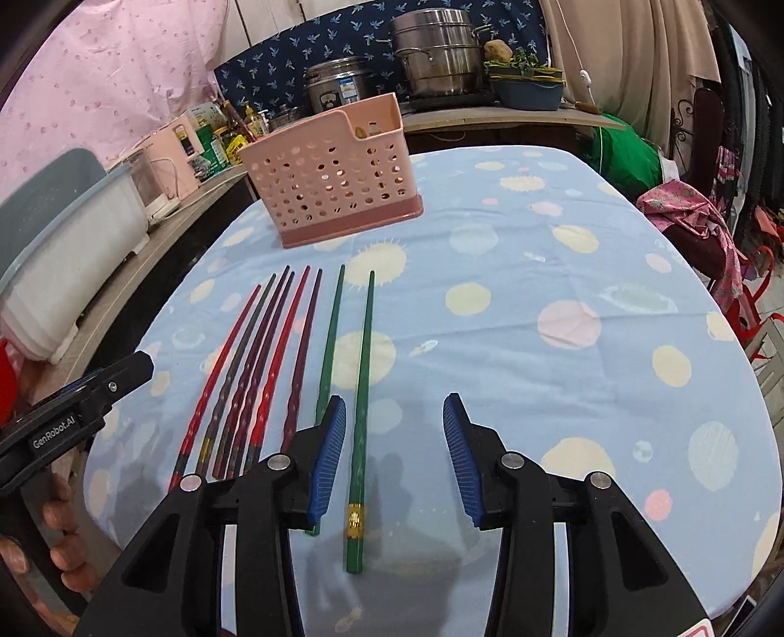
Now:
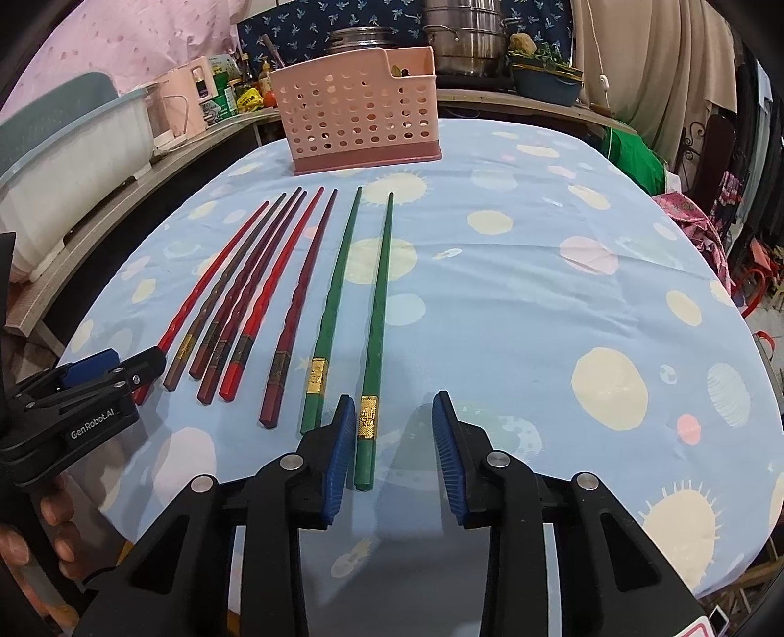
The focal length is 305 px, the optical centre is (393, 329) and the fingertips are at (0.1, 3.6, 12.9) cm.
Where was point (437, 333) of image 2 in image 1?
[413, 439]
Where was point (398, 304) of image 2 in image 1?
[378, 411]
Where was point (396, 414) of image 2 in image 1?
[378, 516]
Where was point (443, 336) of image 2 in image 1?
[417, 443]
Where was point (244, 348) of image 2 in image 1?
[253, 456]
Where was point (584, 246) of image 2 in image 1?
[565, 314]
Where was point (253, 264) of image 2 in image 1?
[252, 364]
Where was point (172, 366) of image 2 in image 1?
[197, 468]
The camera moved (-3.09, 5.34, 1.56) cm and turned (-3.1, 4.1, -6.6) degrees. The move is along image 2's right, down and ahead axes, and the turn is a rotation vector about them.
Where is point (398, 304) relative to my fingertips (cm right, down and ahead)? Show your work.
Same point in image 1: (378, 411)
Lens distortion: small
With the camera's turn undone = (378, 411) rotated by (3.1, -4.1, 6.6) degrees = (348, 391)
Disparity in y = 391 - 304 = 87 px
Pixels from centre = 391 - 329 = 62 px
Depth = (focal length · move down - pixels from centre · move ahead) / disparity = (305 · 5.34 - 62 · 1.56) / 87 = (1628.7 - 96.72) / 87 = 1531.98 / 87 = 17.6 cm
Right of the camera = (x - centre x) · depth / focal length = (398 - 393) · 17.6 / 305 = 0.3 cm
Down from the camera = (y - centre y) · depth / focal length = (304 - 329) · 17.6 / 305 = -1.4 cm
From the fingertips = (right, down, depth) - fingertips = (0.3, -1.4, 17.6) - (0.1, 3.6, 12.9) = (0.2, -5.0, 4.7) cm
Between the fingers? no
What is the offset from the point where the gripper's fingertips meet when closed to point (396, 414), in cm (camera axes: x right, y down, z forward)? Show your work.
Same point in image 1: (378, 516)
Lens distortion: too large to triangulate
Estimated depth ≈ 13.0 cm
Right of the camera = (x - centre x) · depth / focal length = (396 - 393) · 13.0 / 305 = 0.1 cm
Down from the camera = (y - centre y) · depth / focal length = (414 - 329) · 13.0 / 305 = 3.6 cm
From the fingertips = (right, down, depth) - fingertips = (0.1, 3.6, 13.0) - (0.1, 3.6, 12.9) = (0.0, 0.0, 0.1) cm
Between the fingers? yes
